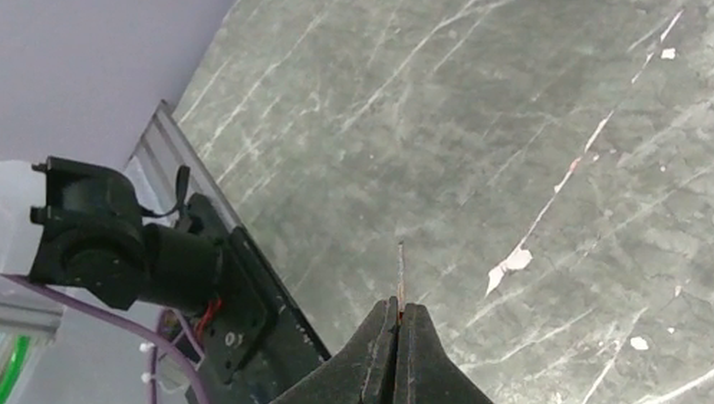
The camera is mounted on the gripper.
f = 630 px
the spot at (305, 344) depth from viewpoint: 16.9 in.
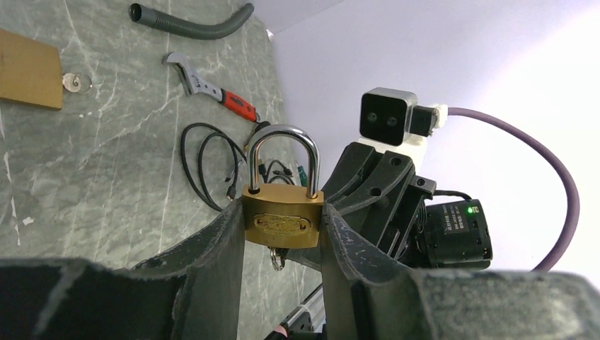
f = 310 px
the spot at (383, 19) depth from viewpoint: 30.0 in.
